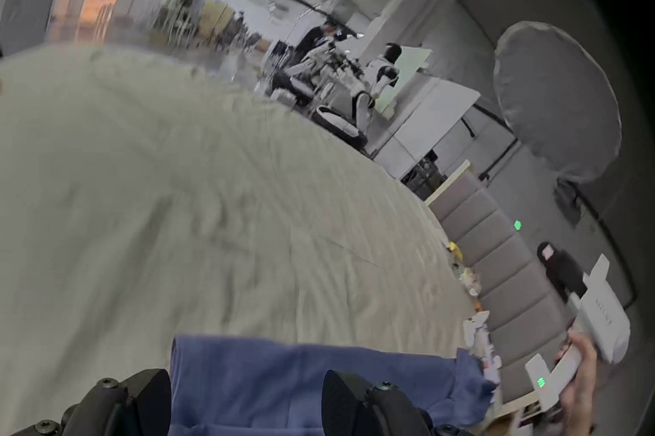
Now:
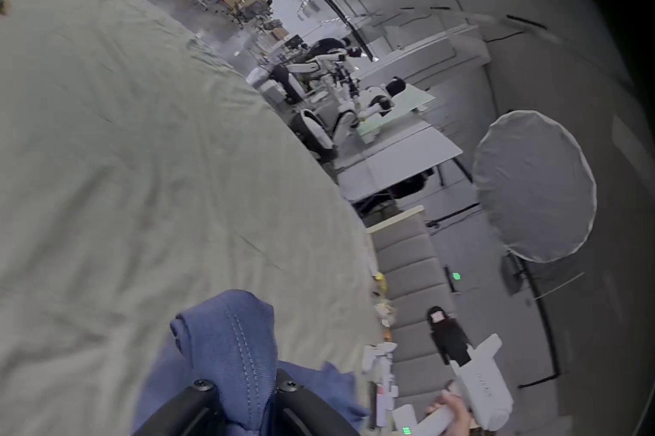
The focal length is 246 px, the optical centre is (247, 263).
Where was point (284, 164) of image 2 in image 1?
[329, 158]
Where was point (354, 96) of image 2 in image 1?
[359, 76]
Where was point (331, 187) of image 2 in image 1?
[378, 169]
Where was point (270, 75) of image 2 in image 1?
[273, 86]
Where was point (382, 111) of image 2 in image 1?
[391, 82]
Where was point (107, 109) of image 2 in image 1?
[144, 144]
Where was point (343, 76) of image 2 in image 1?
[341, 62]
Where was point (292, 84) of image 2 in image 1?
[298, 86]
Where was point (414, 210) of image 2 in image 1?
[462, 167]
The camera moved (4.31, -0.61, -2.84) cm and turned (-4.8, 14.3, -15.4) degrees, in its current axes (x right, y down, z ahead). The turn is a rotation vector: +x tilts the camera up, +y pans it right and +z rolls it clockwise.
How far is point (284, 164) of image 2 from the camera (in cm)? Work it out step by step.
Match in image 1: (329, 158)
Lens distortion: too large to triangulate
Depth ≈ 68.9 cm
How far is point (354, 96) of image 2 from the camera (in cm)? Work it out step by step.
Match in image 1: (359, 76)
Lens distortion: too large to triangulate
Depth ≈ 210.5 cm
